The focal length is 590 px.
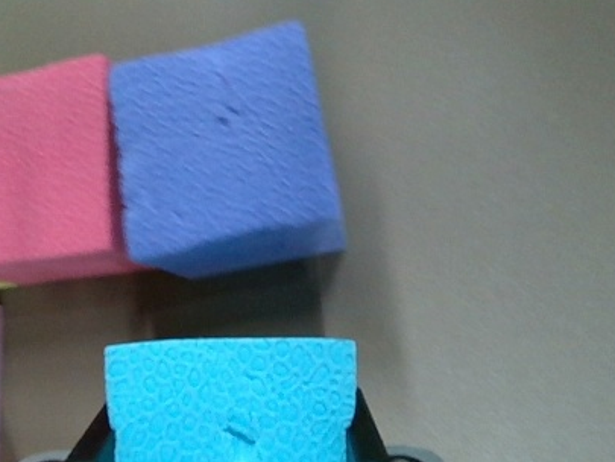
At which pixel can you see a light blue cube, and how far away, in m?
(230, 453), 0.132 m

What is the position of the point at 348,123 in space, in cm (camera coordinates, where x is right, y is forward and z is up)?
(1.5, 21.8, 4.0)

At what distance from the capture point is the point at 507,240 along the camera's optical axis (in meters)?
0.21

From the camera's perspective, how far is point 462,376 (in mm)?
201

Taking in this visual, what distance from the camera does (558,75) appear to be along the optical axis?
8.41 inches

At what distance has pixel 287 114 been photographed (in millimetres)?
158

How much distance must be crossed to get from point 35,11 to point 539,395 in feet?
0.80

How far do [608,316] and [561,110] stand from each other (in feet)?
0.24

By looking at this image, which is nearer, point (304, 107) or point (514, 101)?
point (304, 107)

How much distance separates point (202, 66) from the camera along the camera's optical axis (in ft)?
0.53

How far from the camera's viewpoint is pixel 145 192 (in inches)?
6.20

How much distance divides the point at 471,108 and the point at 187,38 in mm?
113

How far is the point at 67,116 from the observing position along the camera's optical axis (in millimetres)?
162

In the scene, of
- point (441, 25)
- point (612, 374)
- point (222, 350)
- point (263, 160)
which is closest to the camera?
point (222, 350)

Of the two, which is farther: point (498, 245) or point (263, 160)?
point (498, 245)

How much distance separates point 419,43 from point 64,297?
164mm

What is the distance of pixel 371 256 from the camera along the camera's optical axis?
8.26 inches

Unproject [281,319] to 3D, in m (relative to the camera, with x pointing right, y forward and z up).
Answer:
(-0.009, 0.209, -0.031)
